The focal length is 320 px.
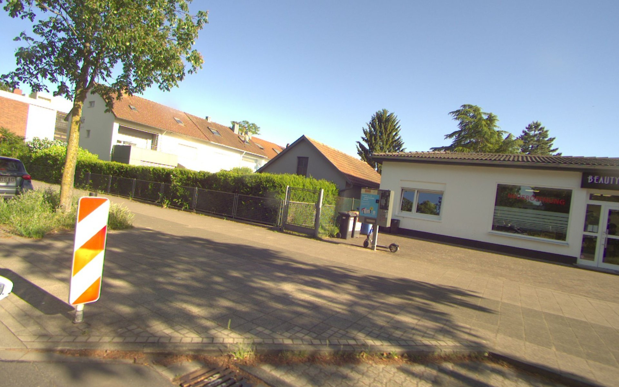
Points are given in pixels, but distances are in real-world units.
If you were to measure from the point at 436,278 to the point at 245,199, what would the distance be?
805 centimetres

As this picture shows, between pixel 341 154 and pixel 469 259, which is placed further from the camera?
pixel 341 154

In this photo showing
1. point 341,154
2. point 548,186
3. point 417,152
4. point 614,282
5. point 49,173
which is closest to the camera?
point 614,282

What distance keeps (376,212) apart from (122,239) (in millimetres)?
6629

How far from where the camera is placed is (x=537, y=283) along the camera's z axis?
7.68 meters

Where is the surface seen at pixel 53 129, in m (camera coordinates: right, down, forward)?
(-39.06, -10.53, 48.22)

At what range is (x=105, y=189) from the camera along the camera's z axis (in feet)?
60.5

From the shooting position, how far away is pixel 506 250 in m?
12.0

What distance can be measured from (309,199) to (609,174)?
10.3 metres

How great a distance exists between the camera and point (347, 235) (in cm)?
1113

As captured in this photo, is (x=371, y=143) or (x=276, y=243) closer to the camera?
(x=276, y=243)

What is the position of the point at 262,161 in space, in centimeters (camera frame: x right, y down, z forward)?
(-660, -530, 4301)

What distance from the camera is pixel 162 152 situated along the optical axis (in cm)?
3111

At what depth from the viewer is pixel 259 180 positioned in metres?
12.3

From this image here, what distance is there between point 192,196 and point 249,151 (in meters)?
26.4

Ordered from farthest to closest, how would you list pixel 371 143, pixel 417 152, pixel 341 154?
pixel 371 143, pixel 341 154, pixel 417 152

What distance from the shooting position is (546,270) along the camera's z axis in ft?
31.2

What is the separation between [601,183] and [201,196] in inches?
591

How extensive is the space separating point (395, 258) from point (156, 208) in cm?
1126

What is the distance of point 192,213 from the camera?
1386cm

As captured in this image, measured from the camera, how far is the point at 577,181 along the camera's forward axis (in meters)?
11.0

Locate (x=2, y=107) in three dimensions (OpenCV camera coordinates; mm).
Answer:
(-41923, -12407, 43180)
